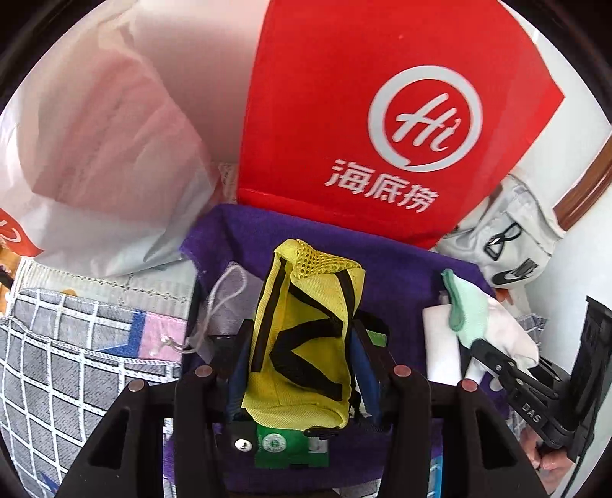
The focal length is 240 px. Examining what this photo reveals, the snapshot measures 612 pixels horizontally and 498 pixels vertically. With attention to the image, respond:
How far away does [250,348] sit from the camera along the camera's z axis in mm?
97

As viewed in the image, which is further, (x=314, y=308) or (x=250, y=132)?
(x=250, y=132)

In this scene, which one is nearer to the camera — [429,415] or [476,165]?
[429,415]

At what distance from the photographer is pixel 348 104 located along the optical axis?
113 millimetres

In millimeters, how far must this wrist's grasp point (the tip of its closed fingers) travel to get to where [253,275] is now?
67

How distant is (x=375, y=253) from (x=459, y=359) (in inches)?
5.26

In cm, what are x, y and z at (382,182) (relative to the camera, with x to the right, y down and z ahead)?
(6.2, -6.4, 16.6)

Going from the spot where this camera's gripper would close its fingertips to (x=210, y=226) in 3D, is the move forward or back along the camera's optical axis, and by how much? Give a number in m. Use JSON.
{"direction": "forward", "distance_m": 0.034}

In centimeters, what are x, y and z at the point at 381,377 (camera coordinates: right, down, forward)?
(2.8, 3.9, 7.3)

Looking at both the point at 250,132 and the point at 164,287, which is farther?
the point at 164,287

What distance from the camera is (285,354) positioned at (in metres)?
0.099

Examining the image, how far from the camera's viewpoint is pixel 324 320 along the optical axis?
0.108m

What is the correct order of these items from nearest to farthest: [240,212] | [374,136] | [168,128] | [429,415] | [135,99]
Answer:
[429,415] < [135,99] < [168,128] < [374,136] < [240,212]

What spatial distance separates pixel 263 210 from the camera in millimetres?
191

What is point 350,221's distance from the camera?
208 millimetres

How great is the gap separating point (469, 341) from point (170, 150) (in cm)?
28.0

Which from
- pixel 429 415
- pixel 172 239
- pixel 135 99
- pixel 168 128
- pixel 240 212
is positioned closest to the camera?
pixel 429 415

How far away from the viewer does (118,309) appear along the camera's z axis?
14.7 cm

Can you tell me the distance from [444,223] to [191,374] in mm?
245

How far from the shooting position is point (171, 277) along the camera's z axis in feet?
0.585

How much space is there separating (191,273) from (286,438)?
153mm

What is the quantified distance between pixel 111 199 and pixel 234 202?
0.119 m

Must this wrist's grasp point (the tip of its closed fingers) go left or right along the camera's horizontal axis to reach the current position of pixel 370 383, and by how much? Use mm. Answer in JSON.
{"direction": "right", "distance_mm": 25}

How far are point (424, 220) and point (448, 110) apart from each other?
4.56 inches

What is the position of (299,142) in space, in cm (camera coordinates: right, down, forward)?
(-0.2, -8.1, 14.0)

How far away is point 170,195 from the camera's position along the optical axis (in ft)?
0.454

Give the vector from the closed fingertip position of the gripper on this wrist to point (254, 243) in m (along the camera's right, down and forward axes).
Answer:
(-0.039, -0.053, 0.063)
